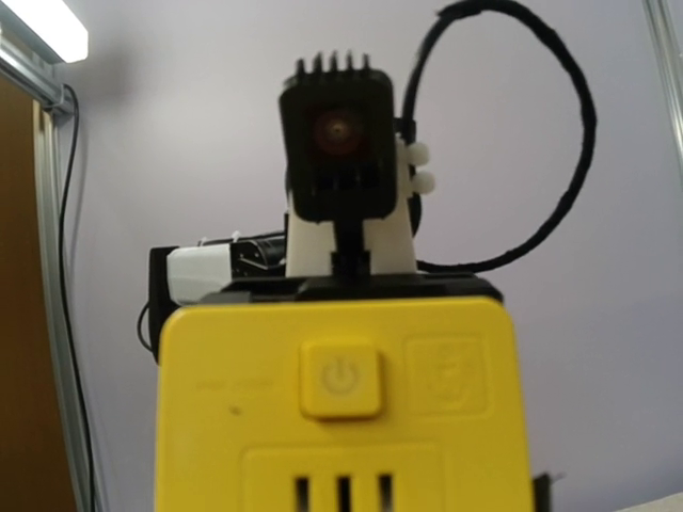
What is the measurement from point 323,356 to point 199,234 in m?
0.72

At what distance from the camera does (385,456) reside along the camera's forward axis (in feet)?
0.26

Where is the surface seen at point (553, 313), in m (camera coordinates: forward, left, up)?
(0.801, -0.333, -0.087)

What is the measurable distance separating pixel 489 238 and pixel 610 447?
39.9 centimetres

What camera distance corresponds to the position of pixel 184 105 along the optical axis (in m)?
0.78

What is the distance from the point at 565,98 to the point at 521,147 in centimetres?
11.8

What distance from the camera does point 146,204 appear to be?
0.77 metres

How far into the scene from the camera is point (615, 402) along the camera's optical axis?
31.56 inches

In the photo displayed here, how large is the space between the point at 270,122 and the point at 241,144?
54 millimetres

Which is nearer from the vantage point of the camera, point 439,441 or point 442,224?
point 439,441

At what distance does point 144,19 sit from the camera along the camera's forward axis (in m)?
0.78

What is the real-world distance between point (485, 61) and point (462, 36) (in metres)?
0.05

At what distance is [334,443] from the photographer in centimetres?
8.1

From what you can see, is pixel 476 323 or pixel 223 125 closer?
pixel 476 323

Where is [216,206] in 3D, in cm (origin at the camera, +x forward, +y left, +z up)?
(77.3, 17.3, 7.2)

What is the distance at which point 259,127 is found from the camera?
0.78m

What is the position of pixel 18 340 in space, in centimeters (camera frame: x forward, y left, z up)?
(95.6, 61.3, -16.3)

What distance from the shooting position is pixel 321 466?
79 mm

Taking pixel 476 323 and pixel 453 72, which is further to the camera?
pixel 453 72

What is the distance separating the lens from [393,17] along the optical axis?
80.0cm

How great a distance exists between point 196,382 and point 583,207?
0.84m
